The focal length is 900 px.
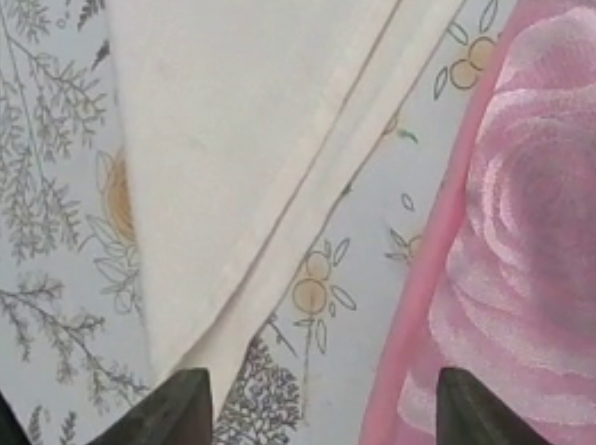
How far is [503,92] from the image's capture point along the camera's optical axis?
9.10 inches

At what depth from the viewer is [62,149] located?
1.160ft

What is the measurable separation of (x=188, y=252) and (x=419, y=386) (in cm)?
10.5

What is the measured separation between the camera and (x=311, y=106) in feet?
0.944

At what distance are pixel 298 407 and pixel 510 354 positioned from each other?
80mm

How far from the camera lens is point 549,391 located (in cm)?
23.2

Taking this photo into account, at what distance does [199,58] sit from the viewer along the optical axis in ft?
1.035

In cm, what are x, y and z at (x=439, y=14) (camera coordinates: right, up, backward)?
(4.2, 6.0, -26.4)

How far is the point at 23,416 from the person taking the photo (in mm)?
362

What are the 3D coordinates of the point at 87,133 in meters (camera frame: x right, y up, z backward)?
(-0.079, 0.033, -0.346)

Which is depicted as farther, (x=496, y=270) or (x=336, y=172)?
(x=336, y=172)

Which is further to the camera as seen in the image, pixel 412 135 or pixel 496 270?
pixel 412 135

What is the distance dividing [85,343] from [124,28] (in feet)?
0.389

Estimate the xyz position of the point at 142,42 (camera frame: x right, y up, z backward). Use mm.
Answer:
(-56, 65, -330)

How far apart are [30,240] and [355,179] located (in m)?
0.152

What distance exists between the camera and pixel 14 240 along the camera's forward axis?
1.207 feet

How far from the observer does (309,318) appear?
28.6 cm

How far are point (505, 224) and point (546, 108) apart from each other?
32 millimetres

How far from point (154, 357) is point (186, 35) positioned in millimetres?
114

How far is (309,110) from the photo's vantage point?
28.8cm
